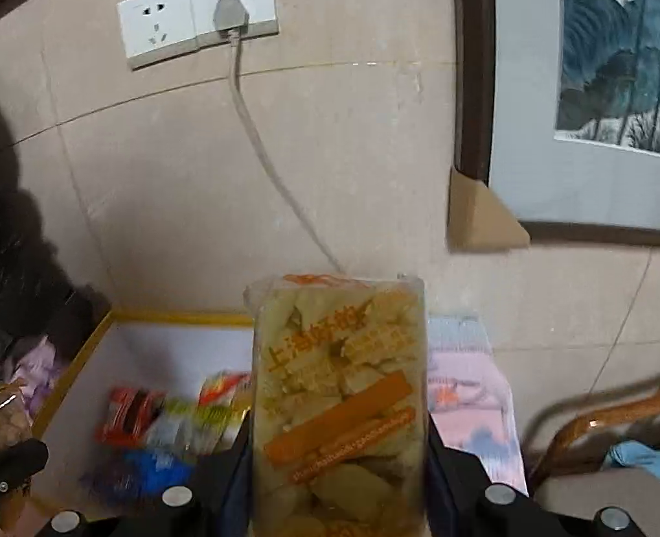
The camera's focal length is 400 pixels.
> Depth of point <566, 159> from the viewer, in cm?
36.1 cm
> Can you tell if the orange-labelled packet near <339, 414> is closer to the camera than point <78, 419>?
yes
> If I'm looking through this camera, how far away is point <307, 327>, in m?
0.105 m
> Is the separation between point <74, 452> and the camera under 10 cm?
no
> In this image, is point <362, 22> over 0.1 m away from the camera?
yes
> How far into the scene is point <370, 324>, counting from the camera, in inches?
4.1 in
